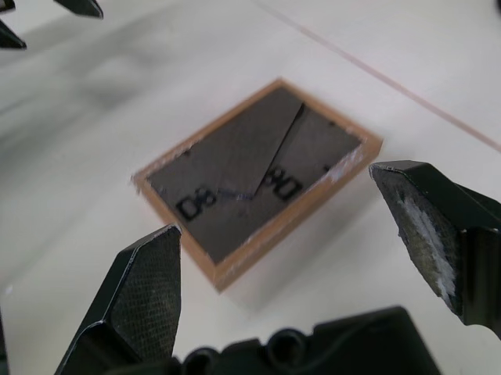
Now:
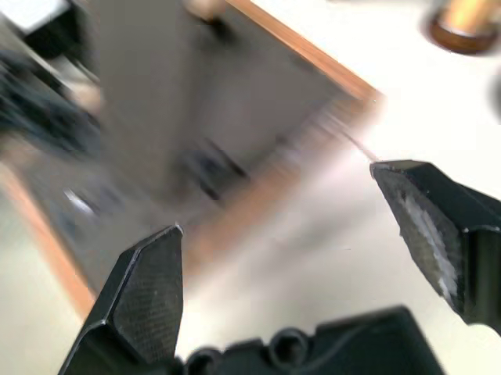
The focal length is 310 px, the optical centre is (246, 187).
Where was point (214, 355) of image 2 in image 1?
on the gripper
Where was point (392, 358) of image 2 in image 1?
on the gripper
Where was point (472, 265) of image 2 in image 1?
on the gripper
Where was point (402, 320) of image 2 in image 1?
on the gripper
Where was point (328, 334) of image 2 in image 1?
on the gripper
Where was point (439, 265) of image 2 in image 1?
on the gripper
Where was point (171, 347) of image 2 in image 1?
on the gripper
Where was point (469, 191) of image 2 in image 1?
on the gripper
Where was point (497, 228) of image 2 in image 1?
on the gripper
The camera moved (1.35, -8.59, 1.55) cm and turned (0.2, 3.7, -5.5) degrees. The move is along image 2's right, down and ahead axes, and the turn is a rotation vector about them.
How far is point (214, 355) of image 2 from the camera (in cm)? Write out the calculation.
In image 1: it moves with the camera, so can't triangulate
Depth ≈ 6.3 cm
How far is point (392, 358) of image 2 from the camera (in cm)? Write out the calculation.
In image 1: it moves with the camera, so can't triangulate
Depth ≈ 5.1 cm
